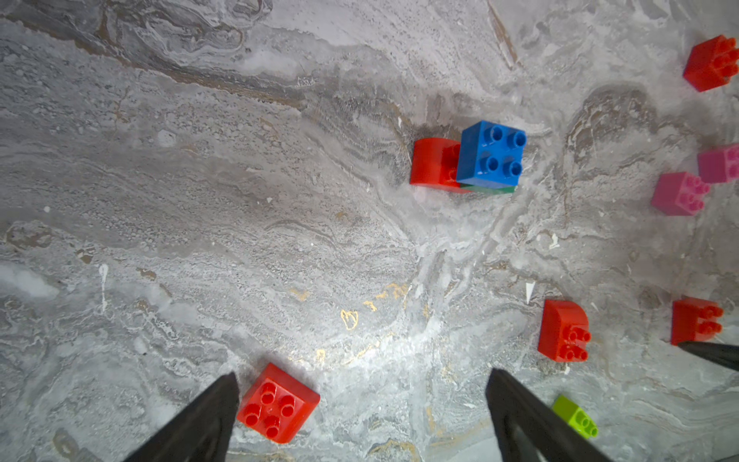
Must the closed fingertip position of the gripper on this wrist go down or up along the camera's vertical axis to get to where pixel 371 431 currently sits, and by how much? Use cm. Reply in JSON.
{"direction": "down", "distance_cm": 9.8}

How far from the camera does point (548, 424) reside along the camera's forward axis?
0.218ft

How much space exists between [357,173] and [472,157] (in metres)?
0.078

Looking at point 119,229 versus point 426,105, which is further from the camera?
point 426,105

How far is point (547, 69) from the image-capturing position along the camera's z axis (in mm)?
222

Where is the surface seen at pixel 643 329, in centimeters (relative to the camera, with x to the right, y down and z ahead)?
(29.8, 9.3, 27.4)

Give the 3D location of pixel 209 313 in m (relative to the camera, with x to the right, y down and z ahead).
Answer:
(-0.104, 0.049, 0.176)

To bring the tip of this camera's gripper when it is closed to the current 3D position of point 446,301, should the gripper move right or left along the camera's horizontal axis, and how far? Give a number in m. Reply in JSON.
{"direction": "right", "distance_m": 0.070}

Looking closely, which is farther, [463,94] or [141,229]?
[463,94]

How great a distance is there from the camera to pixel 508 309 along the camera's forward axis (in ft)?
0.761

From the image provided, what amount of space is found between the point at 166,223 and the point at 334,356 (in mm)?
143

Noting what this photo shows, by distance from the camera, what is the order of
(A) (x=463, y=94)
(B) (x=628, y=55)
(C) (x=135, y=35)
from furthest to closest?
(B) (x=628, y=55), (A) (x=463, y=94), (C) (x=135, y=35)

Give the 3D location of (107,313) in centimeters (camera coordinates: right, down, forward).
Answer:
(-16.0, 4.6, 16.2)

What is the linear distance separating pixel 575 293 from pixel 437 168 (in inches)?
7.53

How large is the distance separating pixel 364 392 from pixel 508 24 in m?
0.300

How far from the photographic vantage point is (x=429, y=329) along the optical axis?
215mm

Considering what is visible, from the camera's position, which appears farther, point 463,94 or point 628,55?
point 628,55

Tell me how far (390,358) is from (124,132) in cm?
23.1

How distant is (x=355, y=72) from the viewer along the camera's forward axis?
186 mm

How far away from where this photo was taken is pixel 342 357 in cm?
19.9

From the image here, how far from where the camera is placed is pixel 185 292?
171 millimetres

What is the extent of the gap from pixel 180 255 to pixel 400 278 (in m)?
0.154

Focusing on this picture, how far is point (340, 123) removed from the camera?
0.610 feet

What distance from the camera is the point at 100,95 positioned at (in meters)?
0.153

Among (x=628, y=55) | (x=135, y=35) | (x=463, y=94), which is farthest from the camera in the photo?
(x=628, y=55)

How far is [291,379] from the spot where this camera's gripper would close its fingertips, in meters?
0.116

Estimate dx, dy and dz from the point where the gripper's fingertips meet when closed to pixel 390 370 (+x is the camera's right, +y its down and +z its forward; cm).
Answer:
(2.3, 5.1, 11.4)
